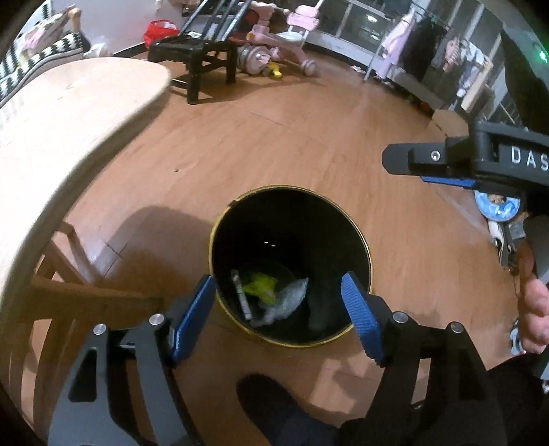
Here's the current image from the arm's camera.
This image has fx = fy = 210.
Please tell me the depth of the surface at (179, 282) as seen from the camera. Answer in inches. 17.9 inches
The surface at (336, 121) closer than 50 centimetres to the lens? no
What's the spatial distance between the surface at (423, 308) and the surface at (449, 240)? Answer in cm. 46.7 centimetres
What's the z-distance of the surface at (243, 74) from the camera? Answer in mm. 1114 millimetres
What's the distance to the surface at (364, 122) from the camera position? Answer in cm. 112.8 centimetres
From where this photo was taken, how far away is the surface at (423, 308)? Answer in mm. 571 millimetres
